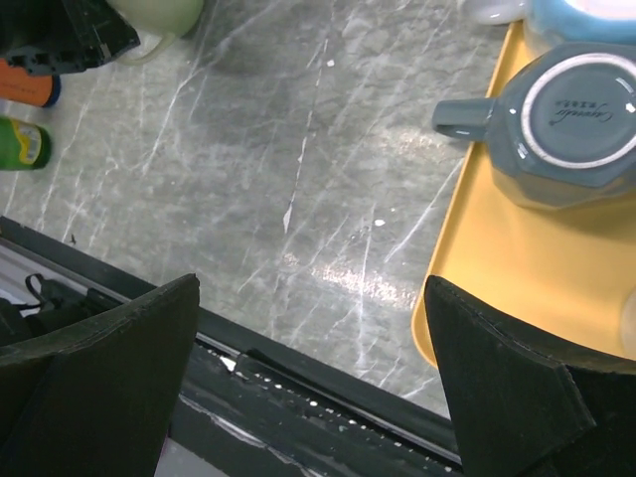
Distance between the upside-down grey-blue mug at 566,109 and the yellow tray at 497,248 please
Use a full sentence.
Measured in 3D, the distance from the upside-down grey-blue mug at 566,109 to the yellow tray at 497,248 is 5.3in.
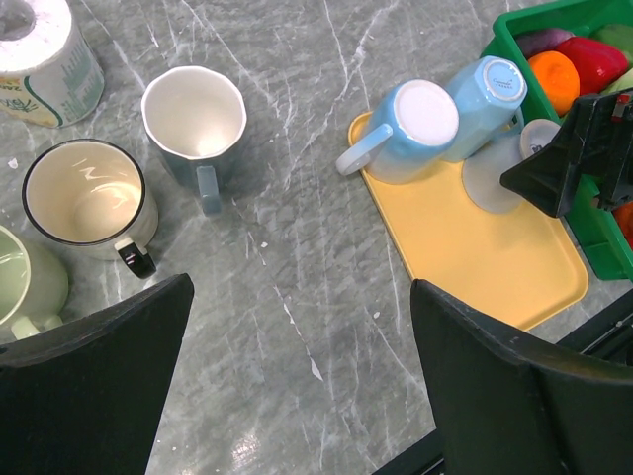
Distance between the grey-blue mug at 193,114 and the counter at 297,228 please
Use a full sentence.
Measured in 3D, the distance from the grey-blue mug at 193,114 to the counter at 297,228 is 6.1in.
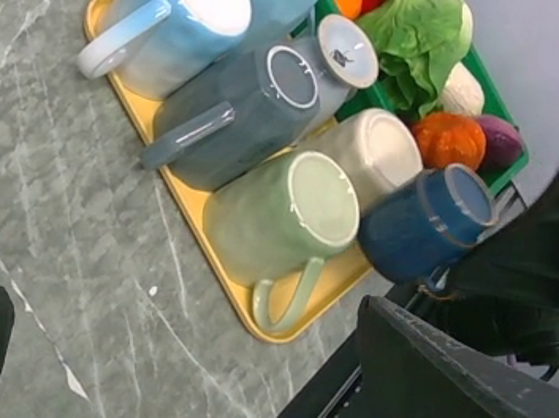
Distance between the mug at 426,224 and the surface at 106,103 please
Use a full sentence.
Measured in 3D, the distance from the mug at 426,224 to the surface at 106,103 is 9.7in.
